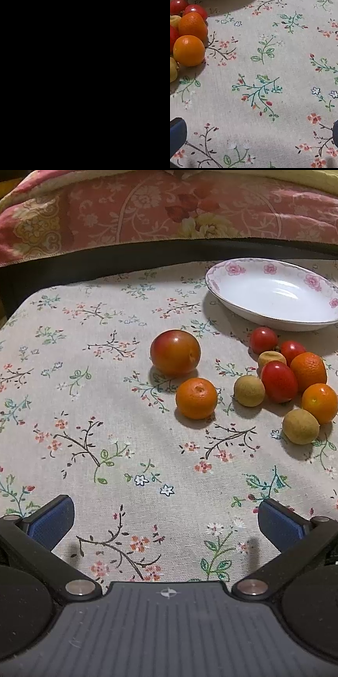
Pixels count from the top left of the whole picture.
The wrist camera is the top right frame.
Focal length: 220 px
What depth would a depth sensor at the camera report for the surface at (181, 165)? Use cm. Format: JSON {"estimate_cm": 17.0}
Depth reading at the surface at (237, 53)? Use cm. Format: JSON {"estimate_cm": 24.1}
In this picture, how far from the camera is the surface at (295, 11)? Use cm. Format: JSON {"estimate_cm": 28.1}
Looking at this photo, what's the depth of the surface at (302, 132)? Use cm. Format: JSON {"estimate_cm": 18.6}
